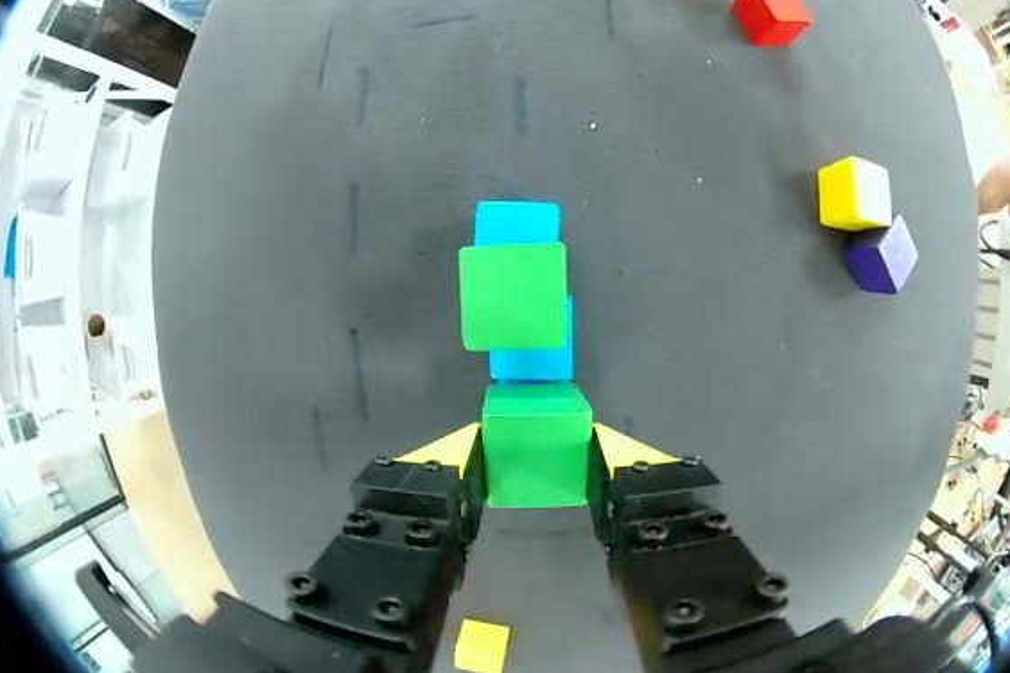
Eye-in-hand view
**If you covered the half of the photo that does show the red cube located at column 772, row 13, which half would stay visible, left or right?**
left

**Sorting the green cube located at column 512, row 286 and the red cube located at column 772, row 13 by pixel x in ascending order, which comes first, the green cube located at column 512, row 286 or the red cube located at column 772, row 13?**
the green cube

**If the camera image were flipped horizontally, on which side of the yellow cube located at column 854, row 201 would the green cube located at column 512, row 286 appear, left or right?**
right

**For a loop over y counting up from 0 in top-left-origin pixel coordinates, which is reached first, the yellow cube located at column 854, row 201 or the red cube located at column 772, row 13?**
the red cube

